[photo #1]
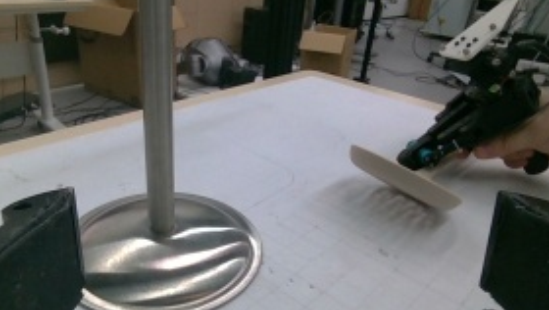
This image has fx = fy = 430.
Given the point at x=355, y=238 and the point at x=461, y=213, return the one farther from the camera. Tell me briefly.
Looks like the point at x=461, y=213.

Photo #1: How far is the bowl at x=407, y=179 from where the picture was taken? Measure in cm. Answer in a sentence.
It's about 37.2 centimeters away.

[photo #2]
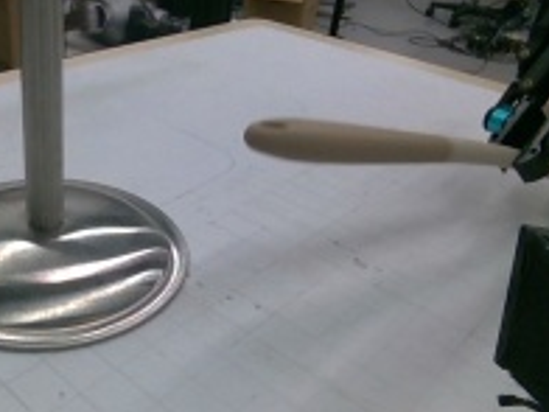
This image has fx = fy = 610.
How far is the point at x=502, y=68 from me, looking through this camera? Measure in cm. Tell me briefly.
Depth: 332.9 centimeters.

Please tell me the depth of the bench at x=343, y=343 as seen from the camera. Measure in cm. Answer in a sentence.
It's about 28.7 centimeters away.

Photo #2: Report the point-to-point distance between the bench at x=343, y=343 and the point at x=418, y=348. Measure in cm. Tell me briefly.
3.5 centimeters or so.

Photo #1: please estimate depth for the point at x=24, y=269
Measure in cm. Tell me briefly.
Roughly 6.5 centimeters from the viewpoint.

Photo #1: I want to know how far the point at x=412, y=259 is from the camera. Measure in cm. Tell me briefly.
Looks like 32.8 centimeters.

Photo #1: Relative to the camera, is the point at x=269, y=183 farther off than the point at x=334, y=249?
yep

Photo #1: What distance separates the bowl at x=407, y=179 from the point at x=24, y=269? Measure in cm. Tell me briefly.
approx 34.2 centimeters

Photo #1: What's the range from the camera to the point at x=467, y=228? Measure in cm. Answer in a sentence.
Its depth is about 37.8 centimeters.

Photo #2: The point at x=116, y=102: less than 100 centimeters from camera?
yep

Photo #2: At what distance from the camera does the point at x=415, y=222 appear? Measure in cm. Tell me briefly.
Close to 39.7 centimeters.

